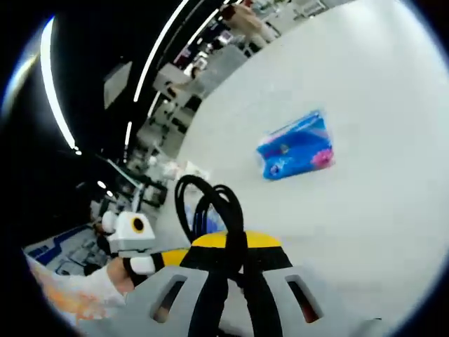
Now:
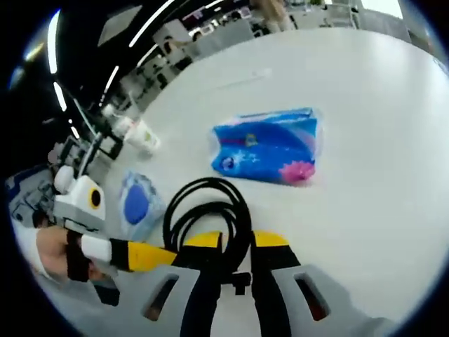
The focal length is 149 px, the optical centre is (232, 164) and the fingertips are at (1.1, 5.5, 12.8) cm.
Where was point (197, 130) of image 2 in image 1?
[238, 154]
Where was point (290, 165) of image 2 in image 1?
[316, 155]
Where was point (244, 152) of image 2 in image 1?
[283, 158]
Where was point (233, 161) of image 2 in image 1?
[278, 166]
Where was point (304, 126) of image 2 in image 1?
[316, 125]
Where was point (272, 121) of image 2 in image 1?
[294, 129]
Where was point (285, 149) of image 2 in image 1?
[309, 145]
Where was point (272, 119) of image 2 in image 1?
[294, 128]
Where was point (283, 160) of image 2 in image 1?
[310, 153]
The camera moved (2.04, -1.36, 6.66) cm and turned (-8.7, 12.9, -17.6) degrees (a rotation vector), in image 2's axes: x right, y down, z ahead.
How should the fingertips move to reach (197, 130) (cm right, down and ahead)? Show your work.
Match in image 1: (238, 154)
Lens distortion: too large to triangulate
Depth by eye: about 28.8 cm
Right of the camera: about -7.0 cm
Down from the camera: about -6.8 cm
Offset = (right, down, depth) - fingertips = (-7.0, -6.8, 28.8) - (1.1, 5.5, 12.8) = (-8.1, -12.3, 16.0) cm
Would closing now pinch that exact spot? no
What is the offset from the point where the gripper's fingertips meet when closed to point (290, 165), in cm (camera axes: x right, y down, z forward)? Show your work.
Match in image 1: (316, 155)
Lens distortion: too large to triangulate
Depth by eye: about 14.5 cm
Right of the camera: about 6.0 cm
Down from the camera: about 0.1 cm
Offset = (right, down, depth) - fingertips = (6.0, 0.1, 14.5) - (1.1, 5.5, 12.8) = (4.9, -5.4, 1.7) cm
Would closing now pinch that exact spot? no
